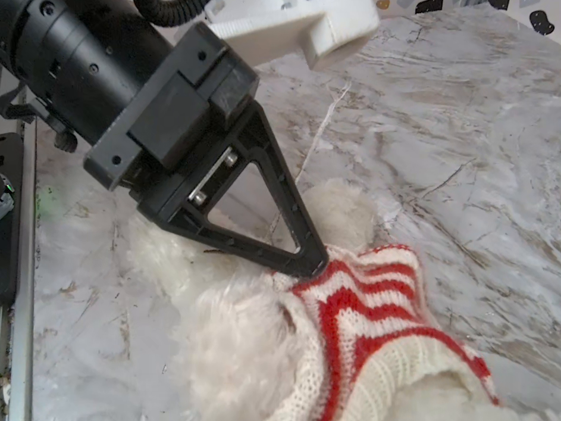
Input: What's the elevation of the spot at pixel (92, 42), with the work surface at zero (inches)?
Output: Its height is 6.8 inches.
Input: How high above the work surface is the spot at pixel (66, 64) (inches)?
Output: Its height is 6.5 inches.
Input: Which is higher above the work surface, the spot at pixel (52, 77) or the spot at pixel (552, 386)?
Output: The spot at pixel (52, 77) is higher.
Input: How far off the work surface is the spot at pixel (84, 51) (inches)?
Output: Its height is 6.7 inches.
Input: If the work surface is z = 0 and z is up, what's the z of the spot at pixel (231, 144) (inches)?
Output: It's 5.5 inches up.
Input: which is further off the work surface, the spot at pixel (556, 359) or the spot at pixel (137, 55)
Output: The spot at pixel (137, 55) is higher.
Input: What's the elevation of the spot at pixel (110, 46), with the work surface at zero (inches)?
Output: Its height is 6.7 inches.
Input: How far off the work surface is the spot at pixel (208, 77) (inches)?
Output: Its height is 6.7 inches.
